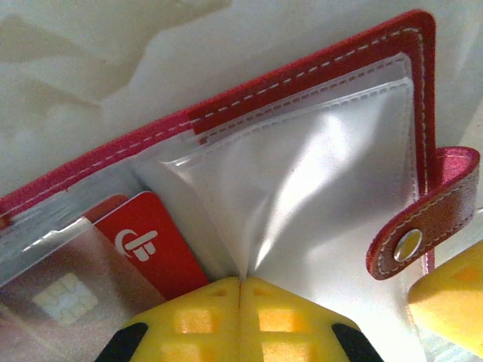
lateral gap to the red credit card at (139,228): left by 2.5 centimetres
